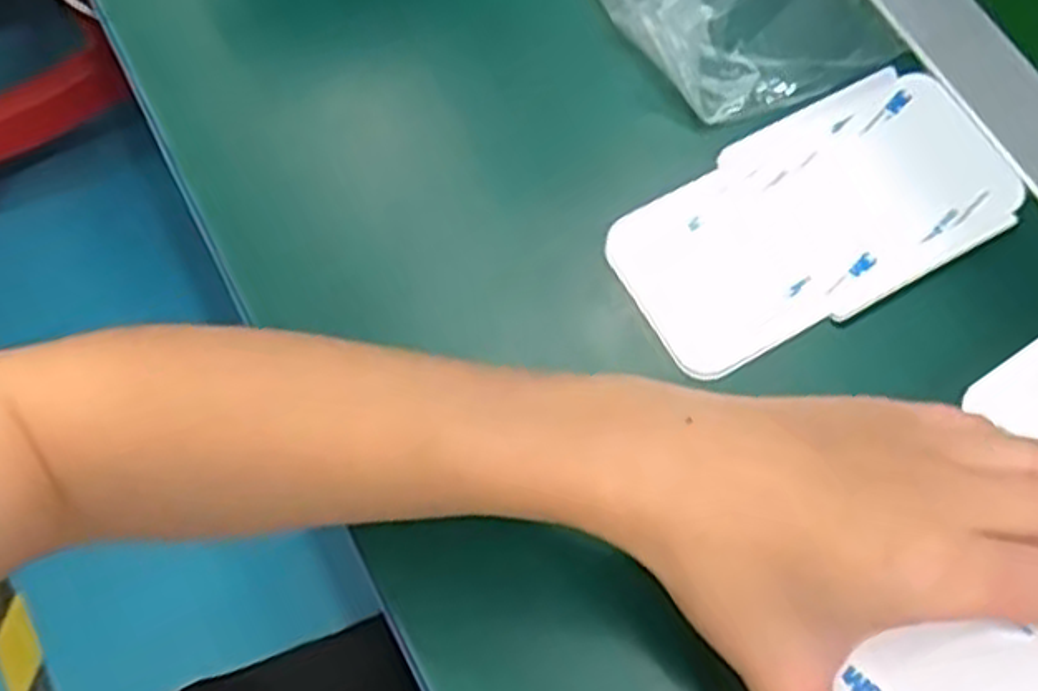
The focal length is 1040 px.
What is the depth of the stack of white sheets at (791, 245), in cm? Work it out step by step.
Opposite edges: (644, 319), (980, 127)
Physical span ≈ 15.6 cm
Span in the image = √((980 − 644)² + (319 − 127)²) = 387 px
Distance from the camera = focal length × physical span ÷ span in the image = 1040 × 15.6 ÷ 387 = 41.9 cm
